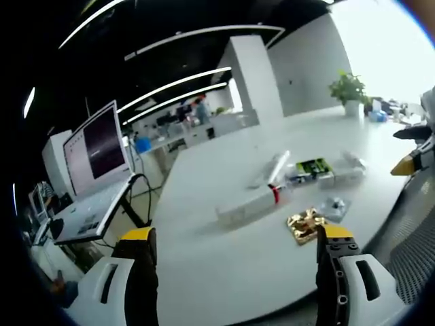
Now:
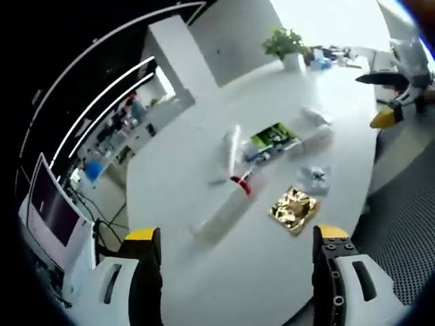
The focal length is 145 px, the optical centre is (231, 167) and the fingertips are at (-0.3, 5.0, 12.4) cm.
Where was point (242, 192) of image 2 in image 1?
[271, 199]
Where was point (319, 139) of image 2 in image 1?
[349, 178]
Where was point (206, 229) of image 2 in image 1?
[230, 214]
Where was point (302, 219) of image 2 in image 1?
[312, 233]
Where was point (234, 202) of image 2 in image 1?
[261, 204]
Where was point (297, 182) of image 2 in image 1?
[319, 206]
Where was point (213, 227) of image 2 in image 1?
[236, 214]
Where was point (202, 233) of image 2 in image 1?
[225, 216]
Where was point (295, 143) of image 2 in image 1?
[328, 176]
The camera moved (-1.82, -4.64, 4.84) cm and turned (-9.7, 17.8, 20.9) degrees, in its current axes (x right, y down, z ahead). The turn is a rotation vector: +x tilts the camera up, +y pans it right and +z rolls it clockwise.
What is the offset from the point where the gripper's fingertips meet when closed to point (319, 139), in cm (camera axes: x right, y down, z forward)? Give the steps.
In image 1: (349, 178)
Lens distortion: too large to triangulate
Depth by eye ≈ 25.4 cm
Right of the camera ≈ 18.2 cm
Down from the camera ≈ -5.7 cm
Offset = (right, down, depth) − fingertips = (18.2, -5.7, 25.4) − (-0.3, 5.0, 12.4) = (18.5, -10.7, 13.0) cm
Between the fingers? no
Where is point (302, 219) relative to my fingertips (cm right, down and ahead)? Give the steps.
In image 1: (312, 233)
Lens distortion: large, but it has little effect on this depth
Without the rotation = (312, 233) rotated by (9.7, -17.8, -20.9) degrees = (270, 180)
Shift in y = 180 − 219 = -39 px
Pixels from centre = 180 − 167 = 13 px
Depth = (focal length × move down − pixels from centre × move ahead) ÷ shift = (145 × (-4.64) − 13 × 4.84) ÷ (-39) = (-672.8 − 62.92) ÷ (-39) = -735.72 ÷ (-39) = 18.9 cm
Right of the camera ≈ 10.7 cm
Down from the camera ≈ 7.8 cm
Offset = (right, down, depth) − fingertips = (10.7, 7.8, 18.9) − (-0.3, 5.0, 12.4) = (11.0, 2.8, 6.5) cm
Between the fingers? no
